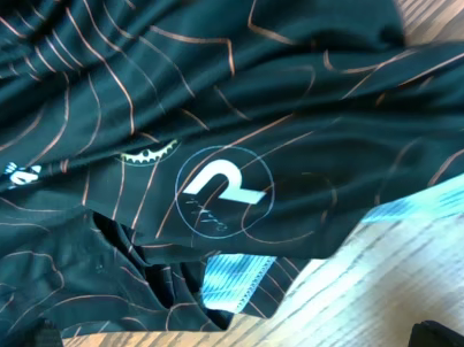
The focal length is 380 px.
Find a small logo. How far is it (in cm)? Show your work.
Position in the image: (226, 199)
Endpoints: (175, 192), (274, 192)
Span in the image = 274 − 175 = 99 px
Physical span ≈ 4.5 cm
Distance from the camera = focal length × physical span / span in the image = 380 × 4.5 / 99 = 17.3 cm
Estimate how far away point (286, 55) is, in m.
0.15
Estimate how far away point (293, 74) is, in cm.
15.4
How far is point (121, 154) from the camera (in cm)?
17.1
